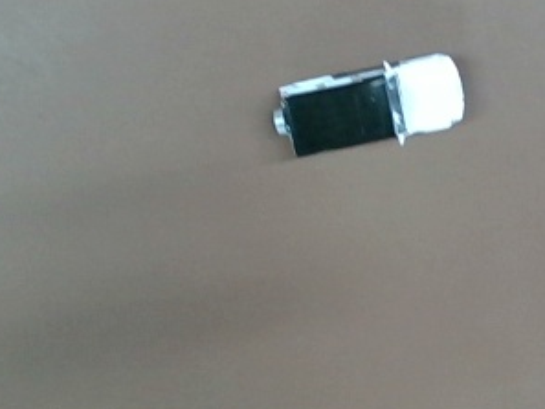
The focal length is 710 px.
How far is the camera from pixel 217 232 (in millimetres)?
556

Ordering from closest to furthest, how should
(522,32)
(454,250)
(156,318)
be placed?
1. (522,32)
2. (454,250)
3. (156,318)

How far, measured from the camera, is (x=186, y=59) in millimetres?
525

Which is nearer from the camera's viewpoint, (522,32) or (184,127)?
(522,32)

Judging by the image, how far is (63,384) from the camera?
0.606 metres

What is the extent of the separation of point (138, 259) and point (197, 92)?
0.139 m

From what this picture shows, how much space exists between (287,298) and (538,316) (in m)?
0.197

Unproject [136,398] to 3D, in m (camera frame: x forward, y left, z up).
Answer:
(0.601, 0.108, -0.157)

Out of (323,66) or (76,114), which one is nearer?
(323,66)

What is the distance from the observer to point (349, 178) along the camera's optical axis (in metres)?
0.531

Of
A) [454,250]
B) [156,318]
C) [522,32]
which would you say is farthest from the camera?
[156,318]

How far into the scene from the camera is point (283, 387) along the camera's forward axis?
58.2 centimetres

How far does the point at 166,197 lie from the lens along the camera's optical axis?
1.817 ft

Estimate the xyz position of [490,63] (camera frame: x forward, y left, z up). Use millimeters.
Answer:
(494, -157, 102)

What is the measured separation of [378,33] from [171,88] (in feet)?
0.514

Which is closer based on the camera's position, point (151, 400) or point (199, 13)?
point (199, 13)

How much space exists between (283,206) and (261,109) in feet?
0.247

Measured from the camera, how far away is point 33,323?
59.5cm

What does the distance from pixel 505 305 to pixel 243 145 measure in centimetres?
23.7

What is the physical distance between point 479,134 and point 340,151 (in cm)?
10.4

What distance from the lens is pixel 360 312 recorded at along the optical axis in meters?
0.557

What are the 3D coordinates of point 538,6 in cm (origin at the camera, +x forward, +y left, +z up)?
(48.0, -18.8, 14.1)

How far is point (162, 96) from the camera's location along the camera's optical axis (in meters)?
0.534
